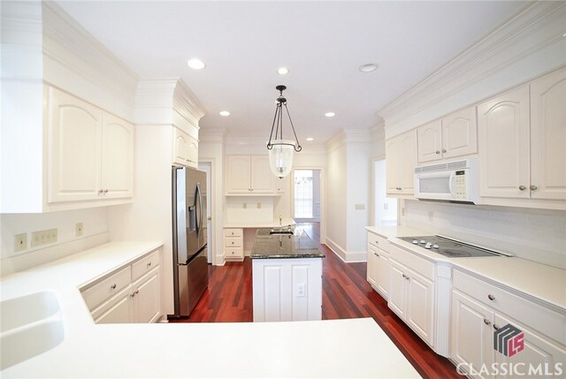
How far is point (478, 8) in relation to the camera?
142cm

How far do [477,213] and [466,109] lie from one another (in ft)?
3.32

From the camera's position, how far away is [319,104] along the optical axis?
120 inches

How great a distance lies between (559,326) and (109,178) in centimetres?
325

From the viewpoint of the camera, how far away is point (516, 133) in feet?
5.16

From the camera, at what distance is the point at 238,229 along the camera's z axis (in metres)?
4.52

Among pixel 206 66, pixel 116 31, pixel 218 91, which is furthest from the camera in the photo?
pixel 218 91

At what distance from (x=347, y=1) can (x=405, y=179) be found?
7.08 ft

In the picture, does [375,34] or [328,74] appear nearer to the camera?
[375,34]

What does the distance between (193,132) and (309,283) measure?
2474 mm

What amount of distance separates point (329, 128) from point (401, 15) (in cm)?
279

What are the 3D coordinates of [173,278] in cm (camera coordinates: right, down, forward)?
(-123, 101, 250)

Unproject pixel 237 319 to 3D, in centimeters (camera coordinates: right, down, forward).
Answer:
(-52, 148, 253)

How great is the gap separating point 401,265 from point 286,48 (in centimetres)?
239

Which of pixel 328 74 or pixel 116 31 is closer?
pixel 116 31

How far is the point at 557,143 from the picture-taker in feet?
4.44

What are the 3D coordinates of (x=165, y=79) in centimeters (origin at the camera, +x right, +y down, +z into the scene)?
(-124, -116, 234)

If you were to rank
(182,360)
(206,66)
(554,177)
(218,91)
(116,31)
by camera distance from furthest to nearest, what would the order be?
(218,91) → (206,66) → (116,31) → (554,177) → (182,360)

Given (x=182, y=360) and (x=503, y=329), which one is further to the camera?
(x=503, y=329)

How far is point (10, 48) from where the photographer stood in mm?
1427

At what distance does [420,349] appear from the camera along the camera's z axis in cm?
202

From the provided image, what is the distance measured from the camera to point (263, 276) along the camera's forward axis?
2092 mm

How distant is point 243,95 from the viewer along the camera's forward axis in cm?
276
